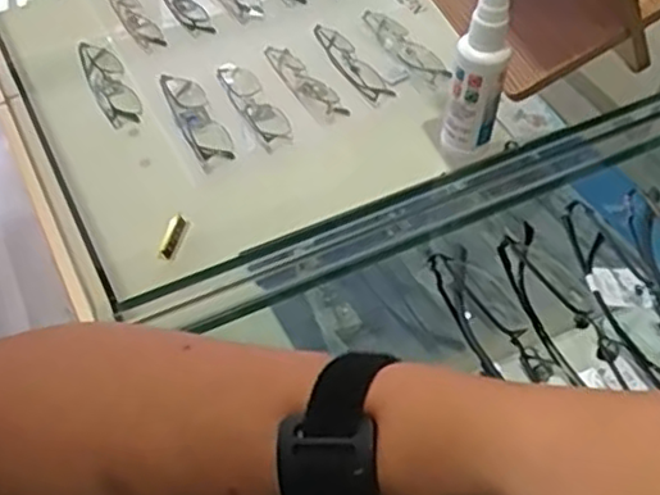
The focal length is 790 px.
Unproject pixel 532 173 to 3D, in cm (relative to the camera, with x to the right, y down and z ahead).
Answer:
(12.5, -4.6, 49.9)

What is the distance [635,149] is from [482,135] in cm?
10.4

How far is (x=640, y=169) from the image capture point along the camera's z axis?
0.689 m

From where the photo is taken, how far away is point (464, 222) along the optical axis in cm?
48.0

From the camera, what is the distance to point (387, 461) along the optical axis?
262mm

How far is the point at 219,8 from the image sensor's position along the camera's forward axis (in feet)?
3.271

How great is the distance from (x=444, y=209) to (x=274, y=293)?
118mm

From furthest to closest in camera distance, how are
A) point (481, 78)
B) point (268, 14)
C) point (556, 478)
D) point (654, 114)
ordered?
point (268, 14)
point (654, 114)
point (481, 78)
point (556, 478)

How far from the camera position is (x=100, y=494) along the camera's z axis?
305mm

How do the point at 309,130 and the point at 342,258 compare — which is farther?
the point at 309,130

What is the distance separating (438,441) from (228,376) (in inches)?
3.31

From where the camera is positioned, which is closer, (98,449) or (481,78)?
(98,449)

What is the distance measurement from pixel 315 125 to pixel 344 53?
111 millimetres

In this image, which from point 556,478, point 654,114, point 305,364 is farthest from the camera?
point 654,114

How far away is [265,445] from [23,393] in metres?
0.113

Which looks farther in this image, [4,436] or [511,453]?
[4,436]

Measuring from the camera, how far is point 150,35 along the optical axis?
36.85 inches

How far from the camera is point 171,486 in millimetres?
297

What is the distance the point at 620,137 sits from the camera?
0.528m

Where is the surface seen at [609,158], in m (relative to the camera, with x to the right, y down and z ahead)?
(0.178, -0.057, 0.519)

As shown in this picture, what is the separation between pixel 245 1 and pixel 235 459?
0.777 metres

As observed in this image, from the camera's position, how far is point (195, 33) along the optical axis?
0.954 meters

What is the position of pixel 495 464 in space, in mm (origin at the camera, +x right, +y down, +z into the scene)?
(50, 66, 244)
